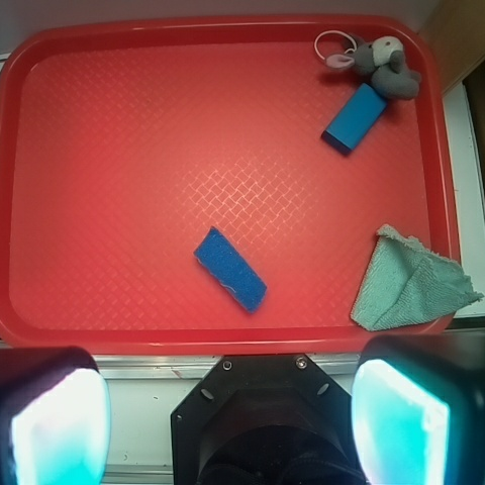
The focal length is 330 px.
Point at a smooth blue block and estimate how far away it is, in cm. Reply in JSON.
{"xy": [354, 118], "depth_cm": 31.0}
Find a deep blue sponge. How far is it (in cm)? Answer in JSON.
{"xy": [229, 269], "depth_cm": 29.4}
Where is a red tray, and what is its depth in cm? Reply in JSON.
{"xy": [215, 30], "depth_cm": 31.8}
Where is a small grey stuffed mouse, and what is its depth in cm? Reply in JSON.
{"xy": [381, 66], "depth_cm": 30.1}
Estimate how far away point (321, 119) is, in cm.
31.9
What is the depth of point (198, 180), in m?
0.32
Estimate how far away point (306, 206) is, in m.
0.31
